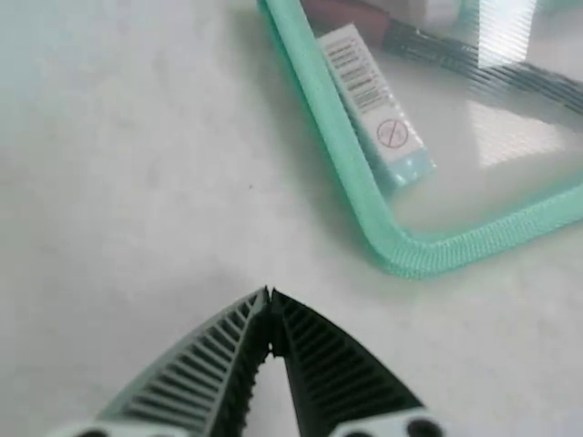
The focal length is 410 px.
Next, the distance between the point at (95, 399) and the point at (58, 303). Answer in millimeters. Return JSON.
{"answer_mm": 42}

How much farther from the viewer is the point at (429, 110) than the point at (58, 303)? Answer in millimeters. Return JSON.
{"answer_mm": 32}

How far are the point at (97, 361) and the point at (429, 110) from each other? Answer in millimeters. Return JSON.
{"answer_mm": 188}

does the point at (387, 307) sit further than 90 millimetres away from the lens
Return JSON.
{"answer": true}

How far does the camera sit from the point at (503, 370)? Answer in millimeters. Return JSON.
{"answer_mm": 175}

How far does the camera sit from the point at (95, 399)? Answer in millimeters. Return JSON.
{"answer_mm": 164}

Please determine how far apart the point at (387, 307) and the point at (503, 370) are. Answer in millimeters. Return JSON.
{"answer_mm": 54}

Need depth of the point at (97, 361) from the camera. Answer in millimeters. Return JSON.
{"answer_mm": 167}

